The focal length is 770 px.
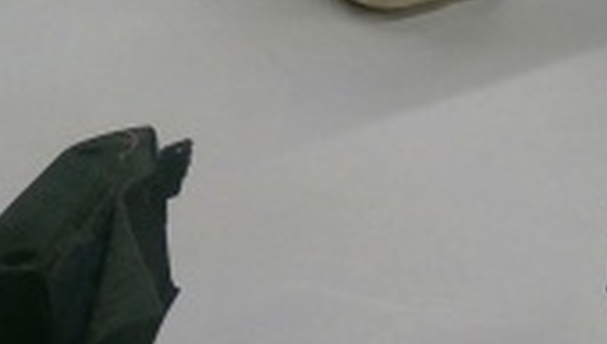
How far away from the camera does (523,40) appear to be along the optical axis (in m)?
0.302

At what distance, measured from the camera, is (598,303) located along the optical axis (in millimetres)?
206

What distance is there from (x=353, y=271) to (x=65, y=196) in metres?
0.131

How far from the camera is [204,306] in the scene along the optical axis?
0.200m

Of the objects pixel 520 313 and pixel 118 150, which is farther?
pixel 520 313

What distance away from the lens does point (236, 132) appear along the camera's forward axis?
251 mm

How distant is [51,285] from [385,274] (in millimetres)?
145

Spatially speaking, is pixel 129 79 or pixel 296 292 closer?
pixel 296 292

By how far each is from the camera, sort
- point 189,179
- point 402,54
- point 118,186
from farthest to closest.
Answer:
point 402,54 > point 189,179 > point 118,186

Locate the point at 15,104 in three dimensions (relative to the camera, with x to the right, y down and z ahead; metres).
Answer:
(-0.092, -0.021, 0.256)

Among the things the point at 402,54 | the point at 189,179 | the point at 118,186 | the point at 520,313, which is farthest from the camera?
the point at 402,54

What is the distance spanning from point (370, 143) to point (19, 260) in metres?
0.182

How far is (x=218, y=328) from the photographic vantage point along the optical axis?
0.640 ft

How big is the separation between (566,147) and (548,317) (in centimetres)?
7.5

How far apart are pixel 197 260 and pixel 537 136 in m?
0.124

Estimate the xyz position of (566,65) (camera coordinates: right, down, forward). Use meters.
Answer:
(0.100, -0.040, 0.290)

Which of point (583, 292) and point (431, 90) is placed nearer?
point (583, 292)

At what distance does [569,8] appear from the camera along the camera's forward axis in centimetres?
32.1

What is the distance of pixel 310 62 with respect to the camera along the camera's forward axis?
28.2 centimetres

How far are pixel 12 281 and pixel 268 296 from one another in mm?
133

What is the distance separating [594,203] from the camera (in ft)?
0.773

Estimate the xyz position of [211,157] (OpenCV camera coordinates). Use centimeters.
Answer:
(-2.8, -0.4, 24.2)

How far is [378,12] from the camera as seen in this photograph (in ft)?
1.016
